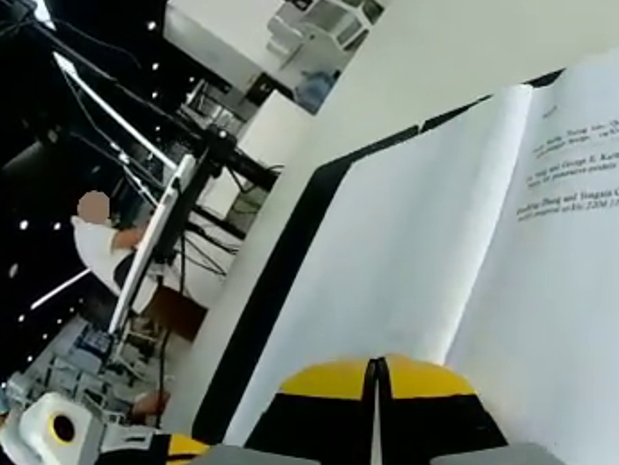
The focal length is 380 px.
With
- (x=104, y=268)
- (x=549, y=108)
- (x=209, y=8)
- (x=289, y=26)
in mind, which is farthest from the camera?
(x=209, y=8)

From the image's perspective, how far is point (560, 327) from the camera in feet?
0.252

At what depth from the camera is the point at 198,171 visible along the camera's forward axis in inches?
21.29

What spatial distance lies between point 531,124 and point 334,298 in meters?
0.136

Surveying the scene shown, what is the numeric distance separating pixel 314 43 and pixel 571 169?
359.7cm

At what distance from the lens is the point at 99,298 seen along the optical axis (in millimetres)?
5277

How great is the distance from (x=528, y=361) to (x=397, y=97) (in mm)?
274

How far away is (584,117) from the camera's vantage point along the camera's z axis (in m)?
0.097

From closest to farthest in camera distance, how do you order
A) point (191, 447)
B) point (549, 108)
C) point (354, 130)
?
point (549, 108)
point (191, 447)
point (354, 130)

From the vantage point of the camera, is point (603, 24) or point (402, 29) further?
point (402, 29)

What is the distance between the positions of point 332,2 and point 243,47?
153.7cm

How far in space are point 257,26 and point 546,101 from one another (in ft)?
14.658

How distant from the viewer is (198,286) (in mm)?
1865

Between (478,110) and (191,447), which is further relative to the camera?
(191,447)

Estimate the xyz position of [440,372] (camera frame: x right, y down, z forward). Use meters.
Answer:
(0.035, 0.040, 0.097)

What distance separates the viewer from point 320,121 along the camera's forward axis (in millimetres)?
540

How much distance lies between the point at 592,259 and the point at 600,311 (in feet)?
0.049

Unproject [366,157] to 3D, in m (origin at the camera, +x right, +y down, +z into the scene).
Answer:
(0.044, -0.059, 0.289)

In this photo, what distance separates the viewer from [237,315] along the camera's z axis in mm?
394

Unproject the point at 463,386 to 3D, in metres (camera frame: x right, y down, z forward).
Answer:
(0.039, 0.042, 0.089)

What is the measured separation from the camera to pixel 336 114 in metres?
0.473

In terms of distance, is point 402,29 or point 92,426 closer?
point 92,426

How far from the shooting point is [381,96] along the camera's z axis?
0.353 m
